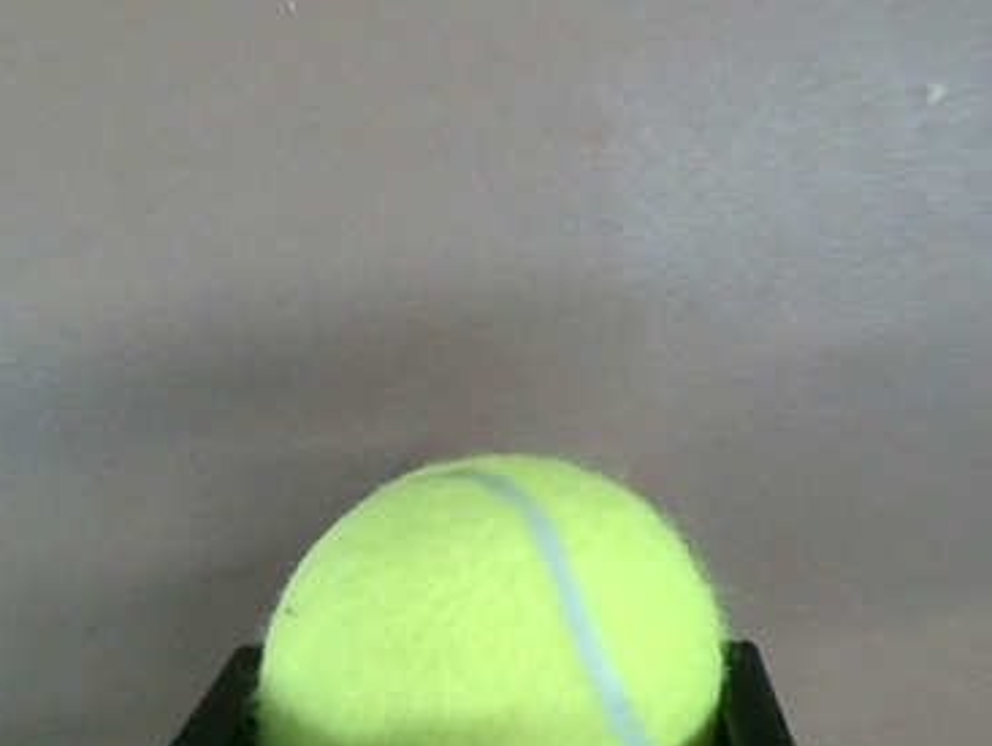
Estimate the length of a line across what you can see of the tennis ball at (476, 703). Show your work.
Actual size ≈ 6.1 cm
Opposite edges: (256, 703), (716, 703)
Size in pixels = 716 − 256 = 460 px
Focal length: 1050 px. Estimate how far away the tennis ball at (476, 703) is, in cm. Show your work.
Distance = focal length × actual size ÷ size in pixels = 1050 × 6.1 ÷ 460 = 13.9 cm
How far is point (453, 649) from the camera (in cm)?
13.1
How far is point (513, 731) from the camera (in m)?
0.127
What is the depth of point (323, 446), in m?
0.250
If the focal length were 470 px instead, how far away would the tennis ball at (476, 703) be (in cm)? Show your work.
Distance = focal length × actual size ÷ size in pixels = 470 × 6.1 ÷ 460 = 6.2 cm
